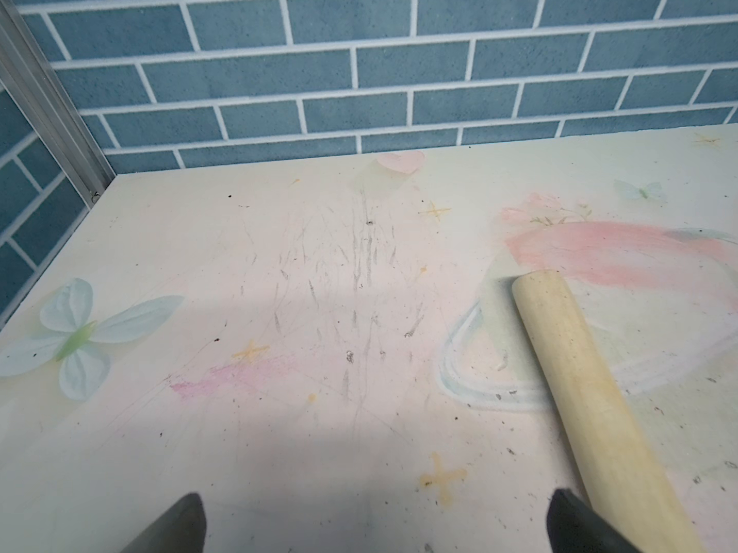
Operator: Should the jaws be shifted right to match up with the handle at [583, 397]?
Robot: Yes.
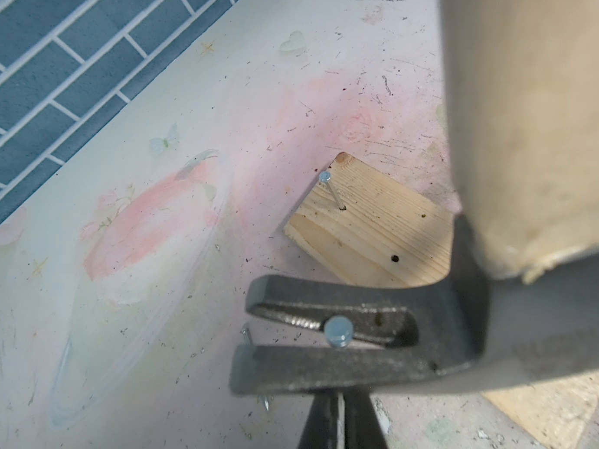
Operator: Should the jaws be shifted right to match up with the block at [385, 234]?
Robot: Yes.
